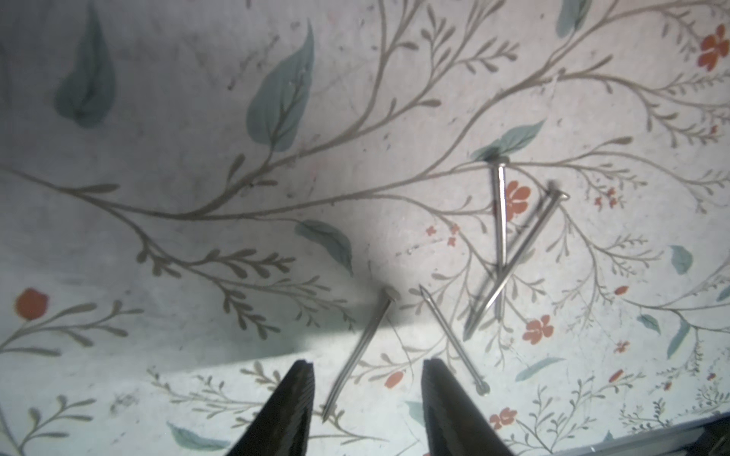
Input: Quick one: depth of the nail at (556, 195)? A rough figure will do.
Output: ~0.10 meters
Input: For a straight-on approach to the nail at (556, 195), what lateral and vertical repositioning does the gripper need first? A rough figure will do.
Output: right: 0.08 meters; up: 0.05 meters
